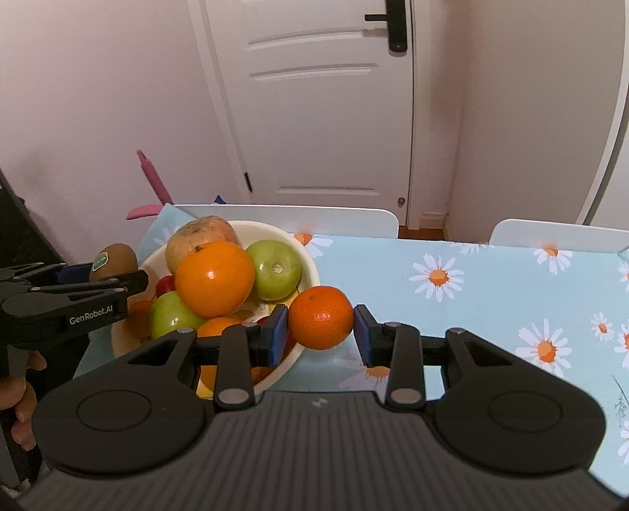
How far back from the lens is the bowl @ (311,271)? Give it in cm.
approx. 24.3 cm
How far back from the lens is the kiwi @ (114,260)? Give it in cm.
approx. 19.7 cm
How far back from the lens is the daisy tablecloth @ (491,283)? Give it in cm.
approx. 24.7 cm
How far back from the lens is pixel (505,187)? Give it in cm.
approx. 60.4 cm
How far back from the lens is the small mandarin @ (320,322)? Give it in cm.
approx. 12.6 cm
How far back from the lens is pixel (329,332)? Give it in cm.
approx. 12.6 cm
